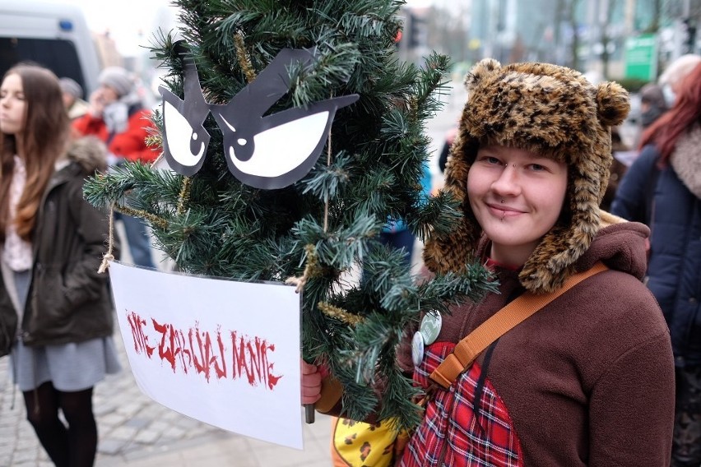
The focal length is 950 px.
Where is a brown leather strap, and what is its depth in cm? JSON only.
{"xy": [499, 328], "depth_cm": 147.8}
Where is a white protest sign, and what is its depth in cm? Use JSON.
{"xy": [215, 349], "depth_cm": 131.4}
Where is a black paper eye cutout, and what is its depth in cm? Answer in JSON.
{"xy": [249, 129], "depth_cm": 127.0}
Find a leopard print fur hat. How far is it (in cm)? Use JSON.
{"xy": [544, 131], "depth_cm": 136.8}
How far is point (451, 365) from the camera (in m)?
1.497
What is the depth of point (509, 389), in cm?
143.9
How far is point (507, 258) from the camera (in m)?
1.552
